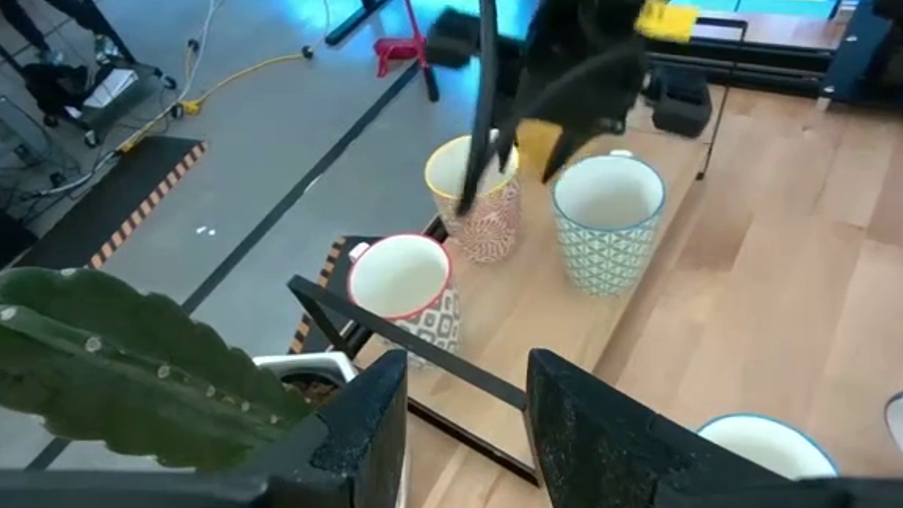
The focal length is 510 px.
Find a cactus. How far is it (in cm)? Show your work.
Pixel: (118, 361)
Edge pixels: (99, 441), (157, 293)
Apparent size = √((157 - 99)² + (441 - 293)²) = 159 px
Real size ≈ 6.8 cm
Distance from the camera = focal length · real size / apparent size = 510 · 6.8 / 159 = 21.8 cm
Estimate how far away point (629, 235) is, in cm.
38.4
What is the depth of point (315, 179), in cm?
226.0
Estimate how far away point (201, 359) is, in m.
0.253
